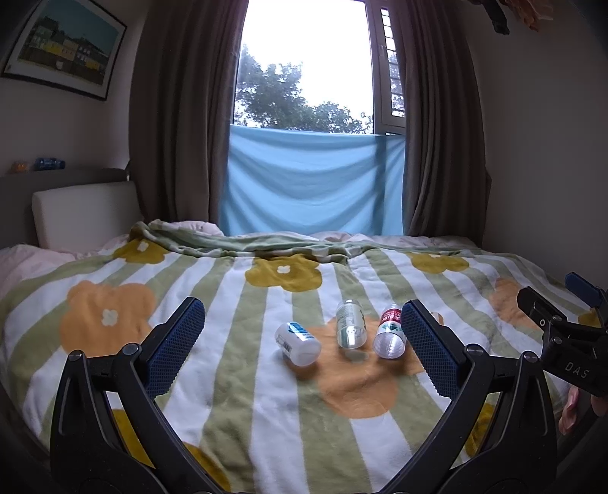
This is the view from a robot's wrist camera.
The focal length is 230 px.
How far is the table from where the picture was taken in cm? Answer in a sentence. The camera can't see the table from here.
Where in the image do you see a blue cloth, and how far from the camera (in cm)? (311,190), 132.9 centimetres
